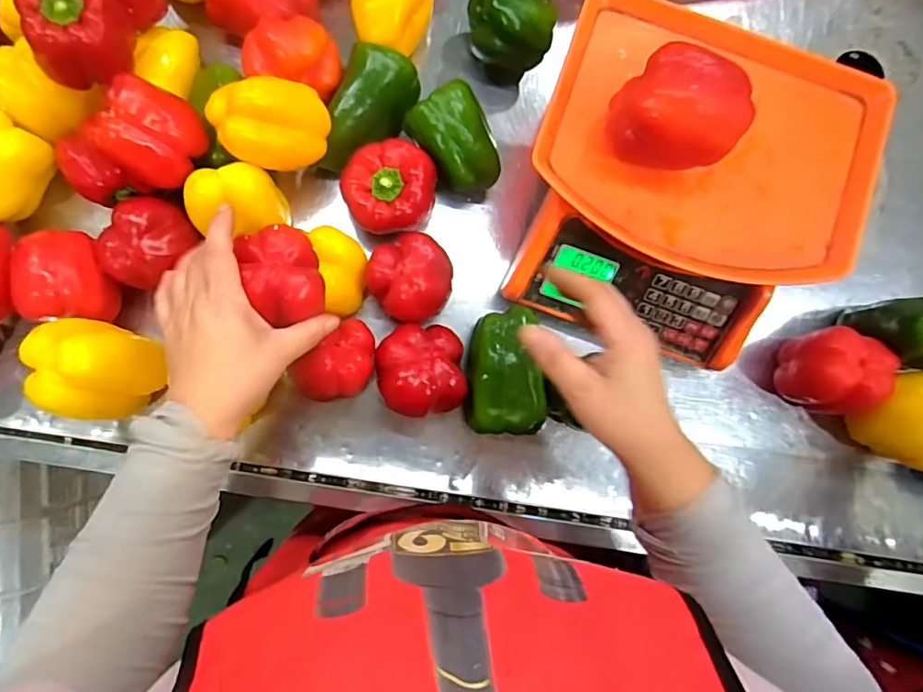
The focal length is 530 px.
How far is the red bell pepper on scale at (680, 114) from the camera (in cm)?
41.4
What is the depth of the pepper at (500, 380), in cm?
50.9
